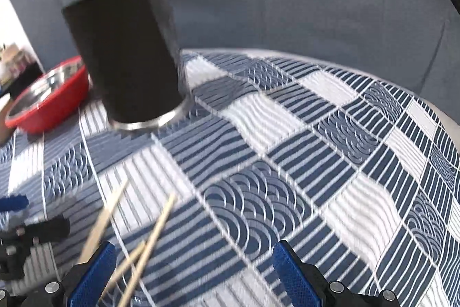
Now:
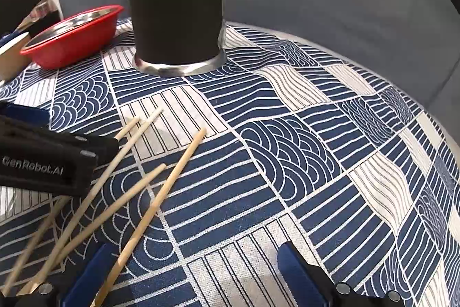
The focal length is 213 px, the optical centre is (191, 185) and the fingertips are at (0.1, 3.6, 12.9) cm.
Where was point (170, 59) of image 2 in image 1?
[137, 117]
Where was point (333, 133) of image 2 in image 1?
[305, 167]
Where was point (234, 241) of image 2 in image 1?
[202, 301]
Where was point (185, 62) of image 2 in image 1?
[153, 116]
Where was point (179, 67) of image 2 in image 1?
[148, 122]
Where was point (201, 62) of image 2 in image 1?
[168, 112]
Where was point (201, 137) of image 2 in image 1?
[170, 206]
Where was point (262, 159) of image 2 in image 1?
[226, 219]
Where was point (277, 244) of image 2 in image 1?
[240, 300]
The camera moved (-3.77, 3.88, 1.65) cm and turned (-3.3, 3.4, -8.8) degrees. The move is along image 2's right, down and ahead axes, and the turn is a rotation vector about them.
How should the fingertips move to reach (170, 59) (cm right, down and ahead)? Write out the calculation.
Match in image 1: (137, 117)
Lens distortion: large, but it has little effect on this depth
With the camera's turn undone = (137, 117) rotated by (3.3, -3.4, 8.8) degrees = (135, 93)
Disparity in x = 135 - 170 = -35 px
Pixels from centre = 135 - 191 = -56 px
Depth = (focal length * move right - pixels from centre * move ahead) / disparity = (213 * (-3.77) - (-56) * 1.65) / (-35) = (-803.01 - (-92.4)) / (-35) = -710.61 / (-35) = 20.3 cm
Right of the camera ~ -2.4 cm
Down from the camera ~ -13.9 cm
From the fingertips = (right, down, depth) - fingertips = (-2.4, -13.9, 20.3) - (0.1, 3.6, 12.9) = (-2.5, -17.5, 7.4) cm
Between the fingers? no
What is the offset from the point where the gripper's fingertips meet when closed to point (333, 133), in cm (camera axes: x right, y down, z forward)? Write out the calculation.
Match in image 1: (305, 167)
Lens distortion: too large to triangulate
Depth ~ 16.5 cm
Right of the camera ~ 13.5 cm
Down from the camera ~ -5.0 cm
From the fingertips = (right, down, depth) - fingertips = (13.5, -5.0, 16.5) - (0.1, 3.6, 12.9) = (13.4, -8.6, 3.6) cm
Between the fingers? no
